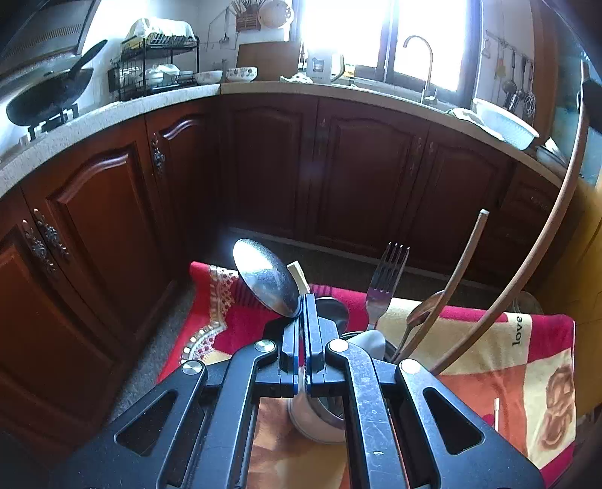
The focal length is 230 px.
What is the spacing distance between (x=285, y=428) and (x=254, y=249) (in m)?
0.23

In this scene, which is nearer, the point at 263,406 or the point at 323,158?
the point at 263,406

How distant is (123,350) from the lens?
1.800ft

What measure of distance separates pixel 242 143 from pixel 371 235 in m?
0.69

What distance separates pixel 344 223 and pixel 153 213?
2.506ft

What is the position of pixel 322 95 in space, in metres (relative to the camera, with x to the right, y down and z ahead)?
(0.084, -0.519, 0.675)

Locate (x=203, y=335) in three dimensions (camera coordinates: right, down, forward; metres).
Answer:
(-0.135, 0.127, 0.296)

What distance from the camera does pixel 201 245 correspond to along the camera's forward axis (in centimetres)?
98.3

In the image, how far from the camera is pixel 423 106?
1.949 feet

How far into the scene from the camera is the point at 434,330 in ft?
0.88

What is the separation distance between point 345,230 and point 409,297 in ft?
1.43

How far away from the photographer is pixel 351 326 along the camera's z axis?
281 mm

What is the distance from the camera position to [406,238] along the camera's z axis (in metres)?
0.96

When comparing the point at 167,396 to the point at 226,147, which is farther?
the point at 226,147

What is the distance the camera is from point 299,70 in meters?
1.04

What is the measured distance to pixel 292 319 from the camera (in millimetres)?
102

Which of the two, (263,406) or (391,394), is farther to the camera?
(263,406)
